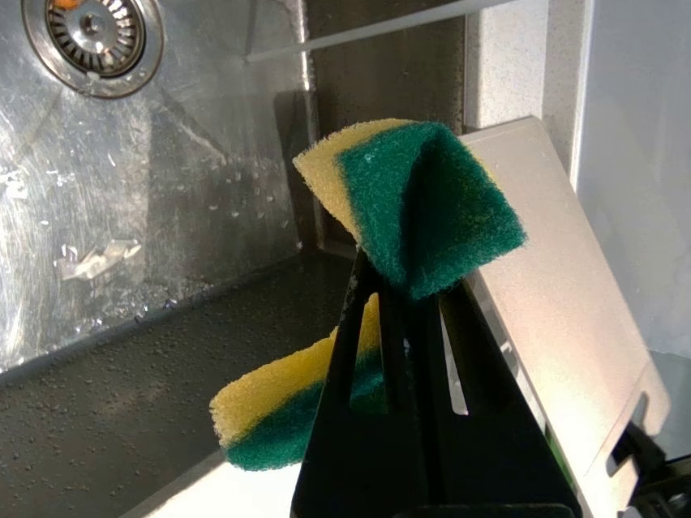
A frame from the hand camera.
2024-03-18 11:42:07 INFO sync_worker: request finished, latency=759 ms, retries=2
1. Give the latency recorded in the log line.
759 ms
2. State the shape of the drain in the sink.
The drain is round.
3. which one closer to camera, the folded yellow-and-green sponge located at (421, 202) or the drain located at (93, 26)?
the folded yellow-and-green sponge
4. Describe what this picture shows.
A black gripper holds a folded green and yellow sponge over the edge of a metal sink, with another sponge of the same colours lying below it.
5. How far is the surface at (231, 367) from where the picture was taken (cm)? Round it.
45 cm
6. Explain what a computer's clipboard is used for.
It temporarily holds copied or cut data so that it can be pasted elsewhere.
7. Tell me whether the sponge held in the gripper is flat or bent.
It is bent, squeezed into a fold by the gripper.
